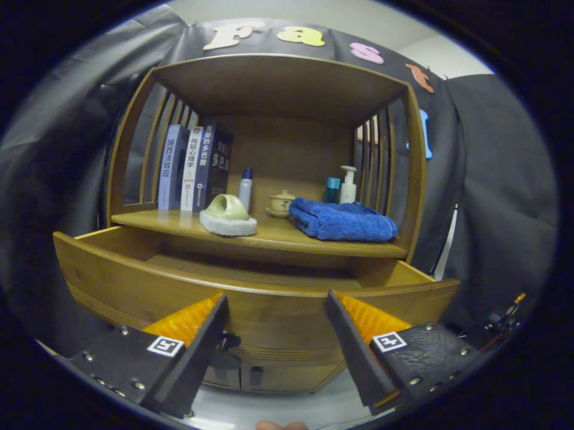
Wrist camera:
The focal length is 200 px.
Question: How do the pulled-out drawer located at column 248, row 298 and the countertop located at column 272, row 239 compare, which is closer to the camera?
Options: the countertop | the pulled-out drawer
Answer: the pulled-out drawer

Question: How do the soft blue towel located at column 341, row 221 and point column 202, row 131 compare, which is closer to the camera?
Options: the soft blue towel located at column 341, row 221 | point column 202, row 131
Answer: the soft blue towel located at column 341, row 221

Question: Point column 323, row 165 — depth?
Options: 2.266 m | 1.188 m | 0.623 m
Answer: 0.623 m

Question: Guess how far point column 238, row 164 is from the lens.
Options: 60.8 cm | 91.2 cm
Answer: 60.8 cm

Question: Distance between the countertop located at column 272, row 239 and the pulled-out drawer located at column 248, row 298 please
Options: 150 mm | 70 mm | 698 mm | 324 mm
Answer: 150 mm

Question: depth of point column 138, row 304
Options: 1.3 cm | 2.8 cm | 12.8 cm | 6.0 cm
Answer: 12.8 cm

